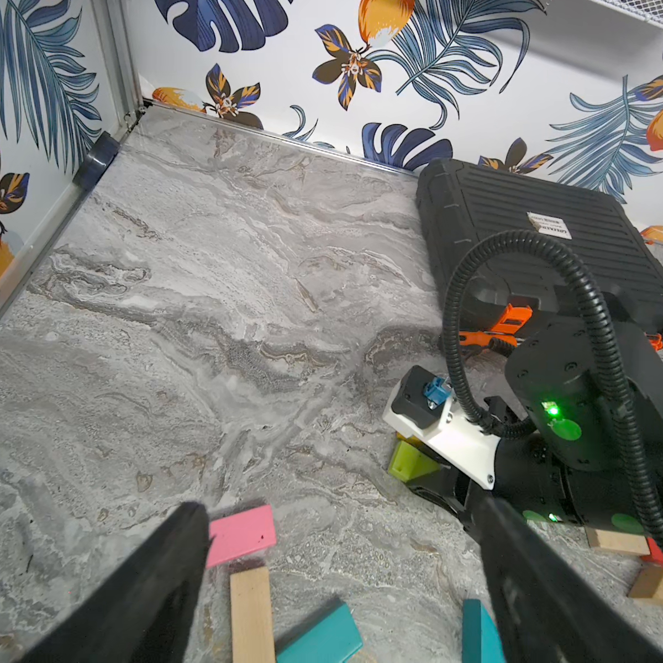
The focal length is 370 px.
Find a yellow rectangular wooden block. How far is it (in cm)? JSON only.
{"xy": [609, 544], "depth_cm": 37.4}
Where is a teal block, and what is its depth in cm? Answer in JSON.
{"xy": [329, 643], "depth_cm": 28.0}
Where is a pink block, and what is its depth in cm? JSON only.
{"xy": [245, 532], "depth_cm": 30.2}
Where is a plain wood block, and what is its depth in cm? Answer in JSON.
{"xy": [252, 606], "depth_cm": 28.0}
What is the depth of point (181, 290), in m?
0.427
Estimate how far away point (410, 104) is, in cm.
62.7
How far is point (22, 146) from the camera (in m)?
0.416
